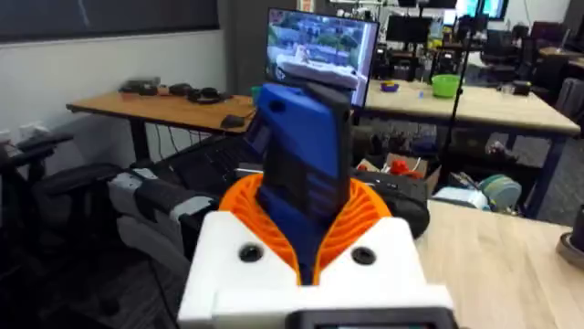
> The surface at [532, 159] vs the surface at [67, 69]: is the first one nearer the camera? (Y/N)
N.
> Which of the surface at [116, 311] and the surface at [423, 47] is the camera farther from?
I think the surface at [423, 47].
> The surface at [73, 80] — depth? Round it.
The surface at [73, 80] sits about 2.3 m away.
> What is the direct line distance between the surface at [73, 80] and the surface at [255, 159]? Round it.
The distance is about 1.9 m.
